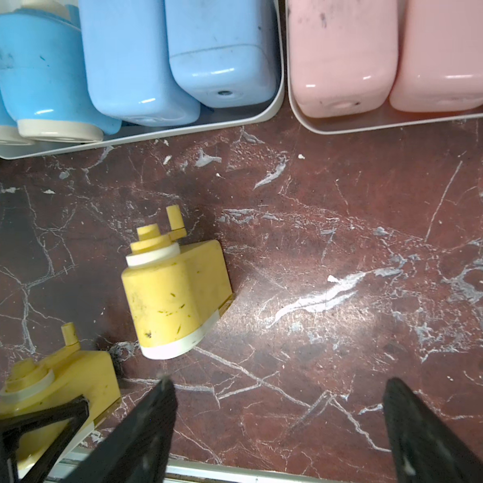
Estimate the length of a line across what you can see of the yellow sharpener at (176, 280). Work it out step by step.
Real size ≈ 8.3 cm
Edge pixels: (126, 294), (225, 267)
Size in the image = √((225 − 126)² + (294 − 267)²) = 103 px
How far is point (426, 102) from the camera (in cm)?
14.9
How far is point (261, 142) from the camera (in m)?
0.23
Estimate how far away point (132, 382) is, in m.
0.31
